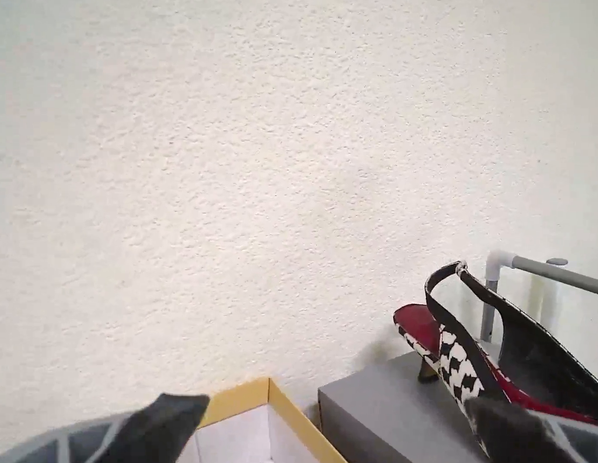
What's the distance to the point at [193, 408] from the camera position in centimetres?
about 10.1 cm
What's the distance from my viewpoint to the point at [164, 10] in centimetres?
about 28.7 cm
What depth would a depth sensor at the camera report for the point at [488, 221] in centimetres?
about 49.0 cm
Which of the point at [327, 378] or the point at [532, 158] is the shorter distance from the camera?
the point at [327, 378]
